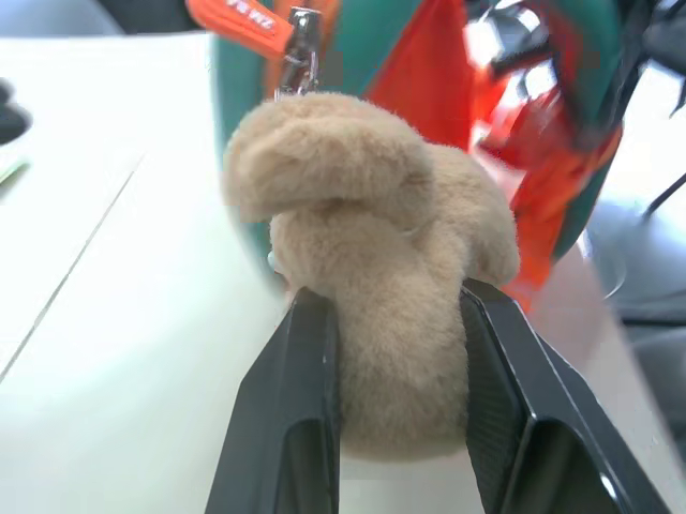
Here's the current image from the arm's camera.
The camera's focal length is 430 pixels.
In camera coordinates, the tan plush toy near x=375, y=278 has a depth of 7.7 centimeters.
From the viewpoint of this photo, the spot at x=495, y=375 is 6.4 centimeters away.
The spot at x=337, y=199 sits 7.8 centimeters from the camera.
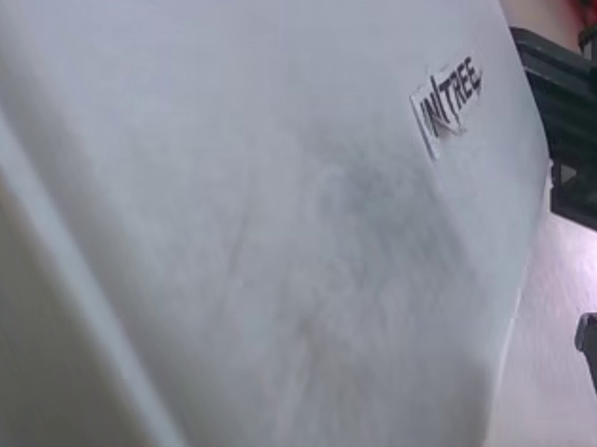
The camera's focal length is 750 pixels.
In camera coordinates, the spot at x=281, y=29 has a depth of 8.4 centimeters.
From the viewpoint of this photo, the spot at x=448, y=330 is 9.8 centimeters away.
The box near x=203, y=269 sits 6.0 centimeters from the camera.
